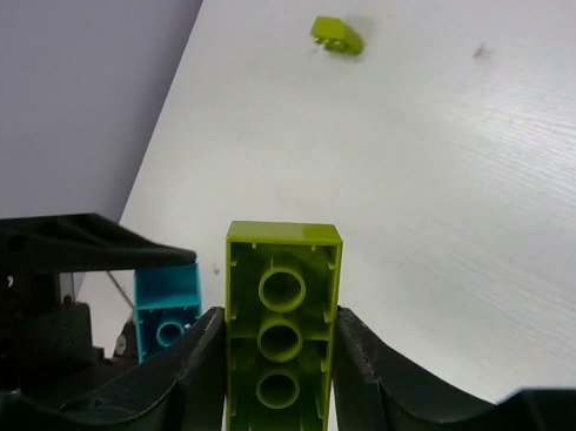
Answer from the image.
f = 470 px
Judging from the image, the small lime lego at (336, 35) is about 6 cm long.
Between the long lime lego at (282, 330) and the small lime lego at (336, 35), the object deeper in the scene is the small lime lego.
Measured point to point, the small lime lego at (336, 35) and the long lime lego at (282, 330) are 38 cm apart.
